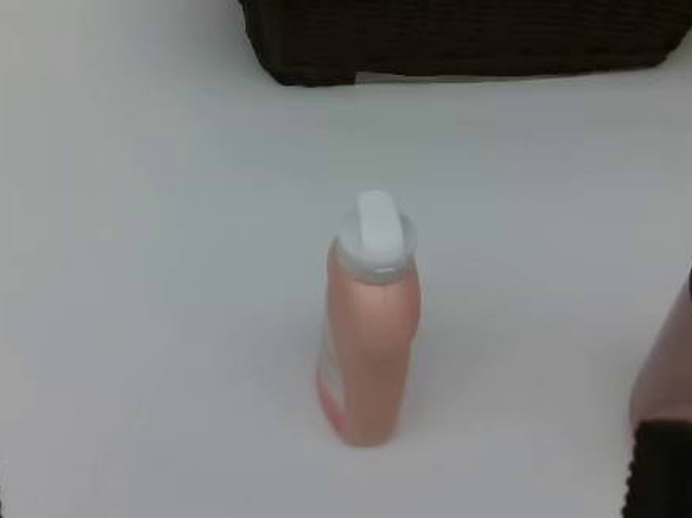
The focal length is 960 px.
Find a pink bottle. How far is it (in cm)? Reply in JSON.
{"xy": [370, 325], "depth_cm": 34.1}
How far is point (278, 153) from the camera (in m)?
0.51
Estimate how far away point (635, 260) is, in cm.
46.8
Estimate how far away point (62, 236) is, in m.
0.47
